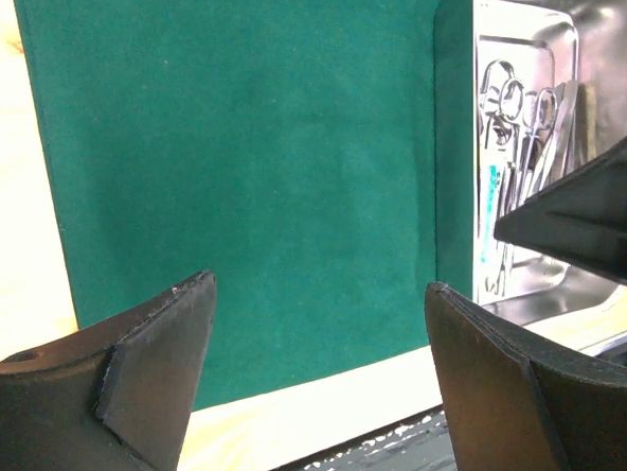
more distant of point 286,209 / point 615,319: Point 615,319
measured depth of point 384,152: 10 in
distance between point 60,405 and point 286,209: 7 in
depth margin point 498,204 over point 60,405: 10 in
